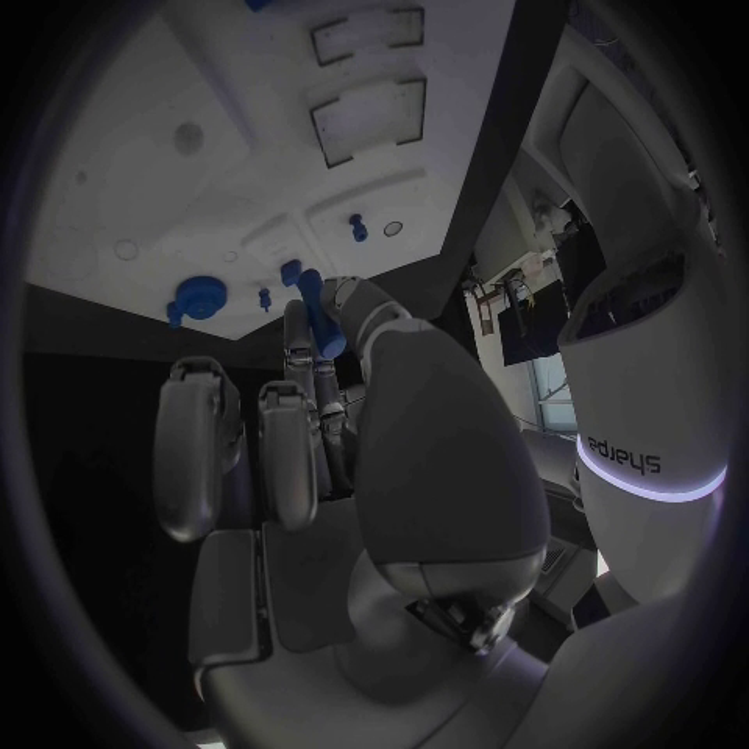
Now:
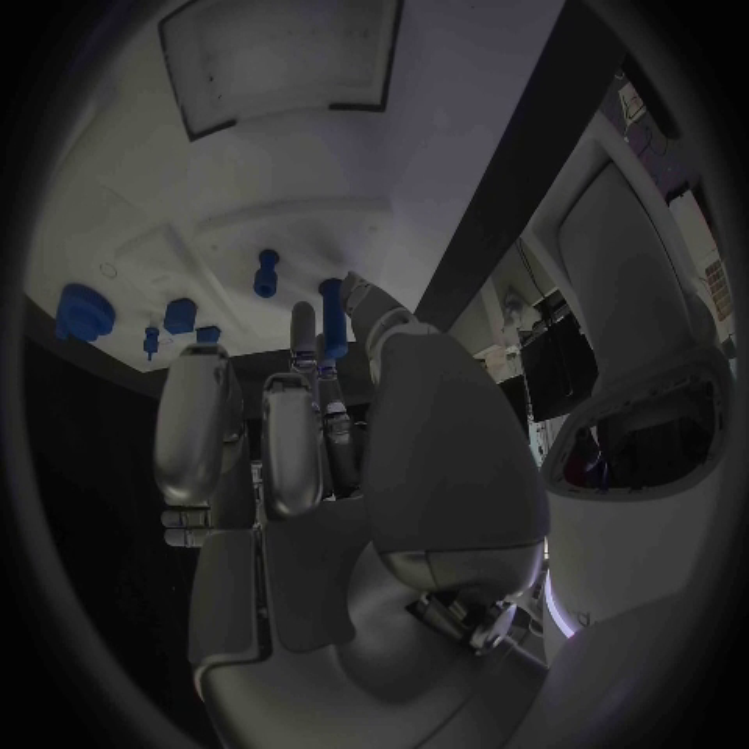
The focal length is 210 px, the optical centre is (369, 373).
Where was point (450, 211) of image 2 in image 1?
[460, 165]
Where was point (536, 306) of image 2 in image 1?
[564, 207]
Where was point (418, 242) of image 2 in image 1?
[444, 187]
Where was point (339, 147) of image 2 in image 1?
[395, 152]
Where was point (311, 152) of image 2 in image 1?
[380, 157]
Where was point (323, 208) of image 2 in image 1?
[388, 184]
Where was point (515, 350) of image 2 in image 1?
[551, 254]
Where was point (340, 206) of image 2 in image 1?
[397, 181]
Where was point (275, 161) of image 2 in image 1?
[360, 166]
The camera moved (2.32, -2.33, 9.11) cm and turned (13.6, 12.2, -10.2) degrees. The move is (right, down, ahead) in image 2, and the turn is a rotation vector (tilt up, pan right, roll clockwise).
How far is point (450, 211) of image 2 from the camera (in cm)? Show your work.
In image 1: (460, 165)
Lens distortion: too large to triangulate
Depth ≈ 10.8 cm
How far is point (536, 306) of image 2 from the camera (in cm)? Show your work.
In image 1: (564, 207)
Lens distortion: too large to triangulate
Depth ≈ 79.3 cm
